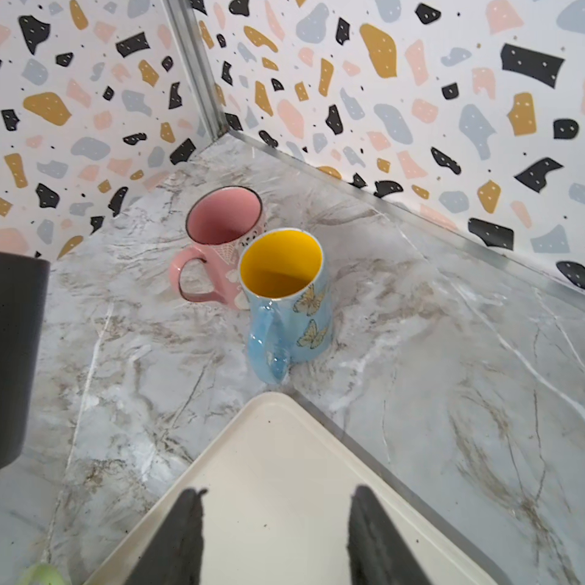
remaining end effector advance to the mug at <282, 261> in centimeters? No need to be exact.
~34 centimetres
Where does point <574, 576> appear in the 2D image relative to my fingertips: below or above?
below
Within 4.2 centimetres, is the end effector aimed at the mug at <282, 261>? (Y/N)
N
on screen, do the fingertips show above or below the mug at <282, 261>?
below
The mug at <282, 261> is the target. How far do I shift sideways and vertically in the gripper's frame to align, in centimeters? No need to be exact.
right: 1 centimetre / down: 10 centimetres
